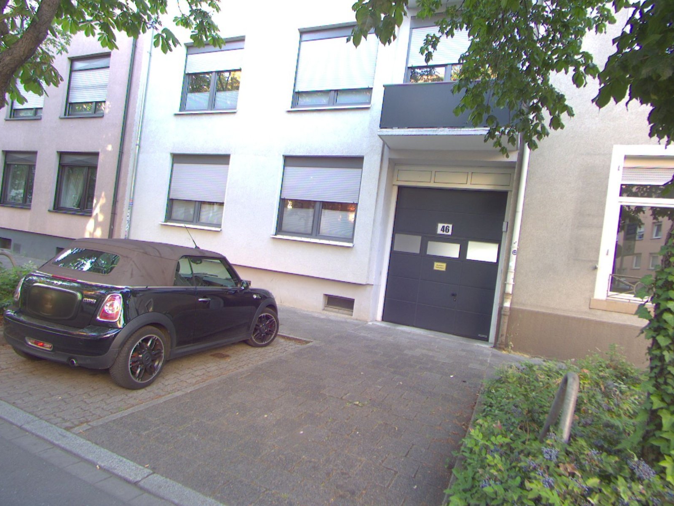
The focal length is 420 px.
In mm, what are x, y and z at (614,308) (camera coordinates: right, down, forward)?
(4823, 919, 7282)

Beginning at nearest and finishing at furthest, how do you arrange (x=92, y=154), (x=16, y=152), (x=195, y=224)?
(x=195, y=224) → (x=92, y=154) → (x=16, y=152)

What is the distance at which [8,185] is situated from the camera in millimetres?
15270

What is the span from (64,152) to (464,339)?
1353 centimetres

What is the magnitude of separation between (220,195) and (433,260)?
5.70m

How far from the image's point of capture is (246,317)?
5.79 meters

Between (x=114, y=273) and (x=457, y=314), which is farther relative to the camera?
(x=457, y=314)

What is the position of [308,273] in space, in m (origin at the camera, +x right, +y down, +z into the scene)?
(-0.66, 0.47, 9.67)

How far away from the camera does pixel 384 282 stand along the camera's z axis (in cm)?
955

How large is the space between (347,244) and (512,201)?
139 inches

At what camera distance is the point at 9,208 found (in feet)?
48.1

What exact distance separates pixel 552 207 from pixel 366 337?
415 centimetres

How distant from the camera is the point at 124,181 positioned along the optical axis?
484 inches

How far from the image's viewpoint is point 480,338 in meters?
8.76

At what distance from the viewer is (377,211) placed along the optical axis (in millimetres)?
9162

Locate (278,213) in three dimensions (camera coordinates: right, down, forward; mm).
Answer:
(-1437, -935, 10170)

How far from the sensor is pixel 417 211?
372 inches

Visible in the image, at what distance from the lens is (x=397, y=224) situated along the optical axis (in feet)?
31.5

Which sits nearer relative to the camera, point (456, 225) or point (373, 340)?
point (373, 340)

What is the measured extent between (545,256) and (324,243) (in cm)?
449

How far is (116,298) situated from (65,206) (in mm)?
12658

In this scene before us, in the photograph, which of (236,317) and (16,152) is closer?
(236,317)

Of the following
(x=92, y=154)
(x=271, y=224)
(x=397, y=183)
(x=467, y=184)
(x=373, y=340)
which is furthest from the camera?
(x=92, y=154)
